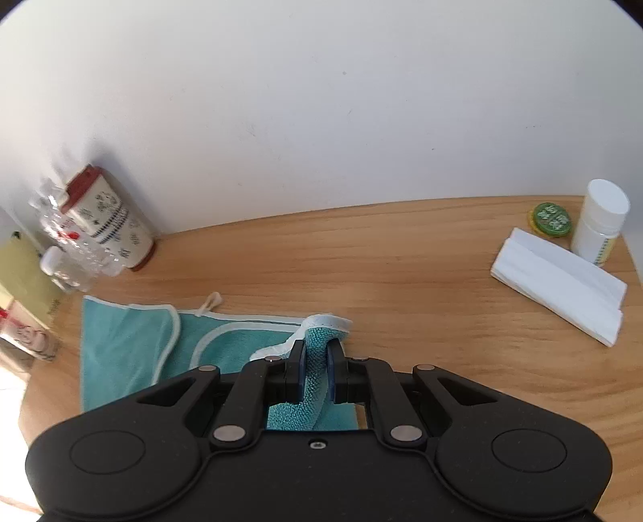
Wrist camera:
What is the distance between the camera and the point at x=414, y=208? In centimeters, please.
29.2 cm.
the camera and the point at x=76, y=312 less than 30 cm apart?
No.
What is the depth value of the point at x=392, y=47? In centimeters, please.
17.3 cm.
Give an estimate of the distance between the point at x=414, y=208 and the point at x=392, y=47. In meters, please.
0.163 m.
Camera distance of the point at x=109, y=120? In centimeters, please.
27.0 cm.
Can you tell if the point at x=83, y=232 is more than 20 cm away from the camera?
Yes.
